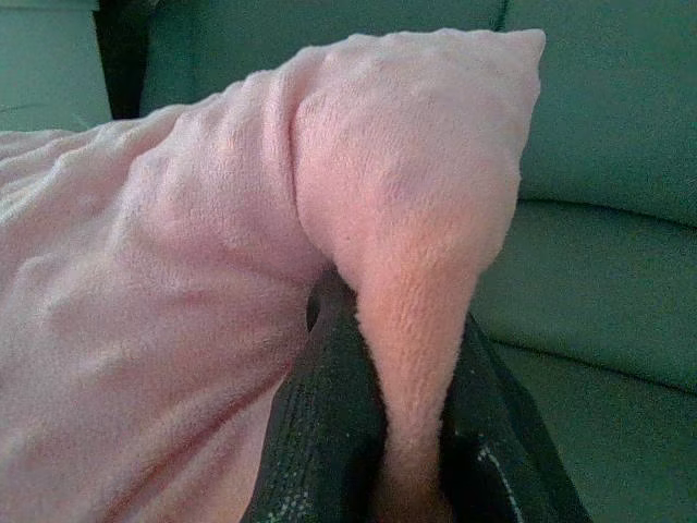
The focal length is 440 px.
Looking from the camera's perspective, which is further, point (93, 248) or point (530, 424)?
point (93, 248)

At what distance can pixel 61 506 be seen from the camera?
0.258ft

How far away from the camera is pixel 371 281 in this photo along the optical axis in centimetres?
6.7

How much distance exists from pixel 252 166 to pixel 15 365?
64 millimetres

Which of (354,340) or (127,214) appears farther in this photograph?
(127,214)

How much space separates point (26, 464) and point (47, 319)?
29 millimetres

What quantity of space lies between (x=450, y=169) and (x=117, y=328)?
76mm

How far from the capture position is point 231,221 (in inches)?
3.86

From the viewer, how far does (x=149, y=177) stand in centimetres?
11.4

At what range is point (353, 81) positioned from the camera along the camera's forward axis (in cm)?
9.6

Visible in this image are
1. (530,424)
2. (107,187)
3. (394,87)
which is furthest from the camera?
(107,187)

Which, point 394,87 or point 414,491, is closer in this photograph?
point 414,491

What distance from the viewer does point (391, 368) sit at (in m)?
0.062

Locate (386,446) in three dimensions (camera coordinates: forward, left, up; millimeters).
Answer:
(61, -5, -26)

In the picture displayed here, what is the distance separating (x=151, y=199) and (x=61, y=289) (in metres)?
0.029

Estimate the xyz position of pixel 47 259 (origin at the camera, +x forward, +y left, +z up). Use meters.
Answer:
(0.108, 0.075, 0.000)

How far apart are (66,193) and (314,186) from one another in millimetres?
78

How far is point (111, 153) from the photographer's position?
0.429 ft

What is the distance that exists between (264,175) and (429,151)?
0.134 ft

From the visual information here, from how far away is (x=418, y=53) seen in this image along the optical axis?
0.110m

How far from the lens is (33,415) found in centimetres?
8.3

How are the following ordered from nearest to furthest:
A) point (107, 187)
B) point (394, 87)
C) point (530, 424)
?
1. point (530, 424)
2. point (394, 87)
3. point (107, 187)

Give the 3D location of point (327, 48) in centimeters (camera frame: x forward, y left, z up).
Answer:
(11.7, 0.6, 5.6)
